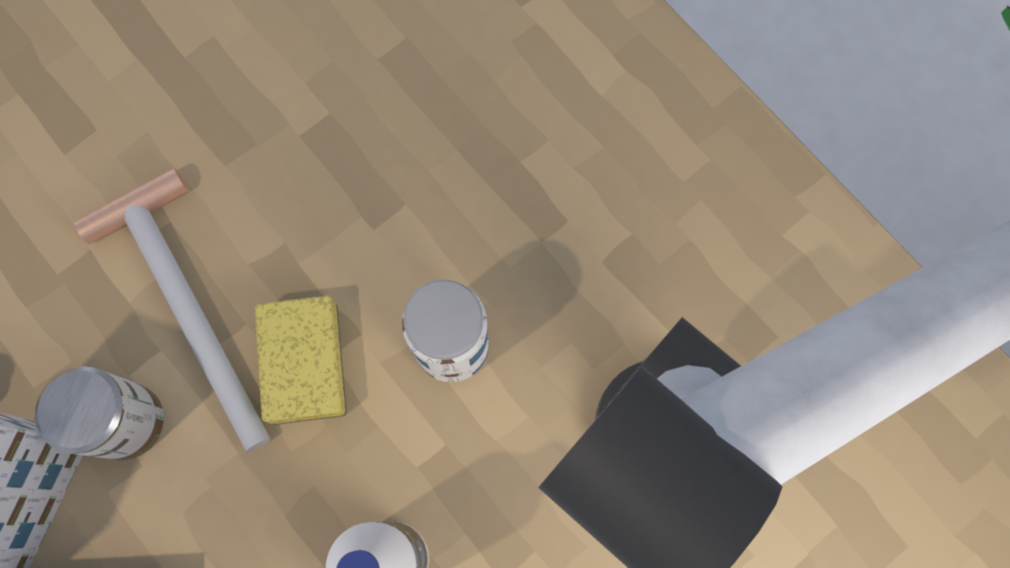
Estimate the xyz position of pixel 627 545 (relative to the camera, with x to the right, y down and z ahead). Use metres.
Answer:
(0.063, 0.135, 0.488)

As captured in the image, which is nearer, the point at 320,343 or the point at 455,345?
the point at 455,345

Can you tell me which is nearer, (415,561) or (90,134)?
(415,561)

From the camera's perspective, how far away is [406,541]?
740 millimetres

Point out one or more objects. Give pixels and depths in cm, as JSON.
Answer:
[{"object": "can", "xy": [98, 414], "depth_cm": 80.1}, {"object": "jar", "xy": [447, 330], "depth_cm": 79.3}]

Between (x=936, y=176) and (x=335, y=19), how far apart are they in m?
1.387

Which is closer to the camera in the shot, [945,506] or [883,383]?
[883,383]

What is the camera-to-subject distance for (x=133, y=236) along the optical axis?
93.4 centimetres

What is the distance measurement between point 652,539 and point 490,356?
459mm

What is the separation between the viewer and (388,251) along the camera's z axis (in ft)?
3.116

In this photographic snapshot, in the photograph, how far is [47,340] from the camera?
928mm

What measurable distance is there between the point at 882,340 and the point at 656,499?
0.186 m

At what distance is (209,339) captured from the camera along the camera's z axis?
0.905m

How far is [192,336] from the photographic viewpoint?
904 millimetres

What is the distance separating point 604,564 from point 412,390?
0.801 ft

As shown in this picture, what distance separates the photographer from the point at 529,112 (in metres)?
0.986

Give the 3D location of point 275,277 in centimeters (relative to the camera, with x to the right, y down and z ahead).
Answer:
(-22.9, -0.7, 94.3)

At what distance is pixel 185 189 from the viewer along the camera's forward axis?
0.949 m
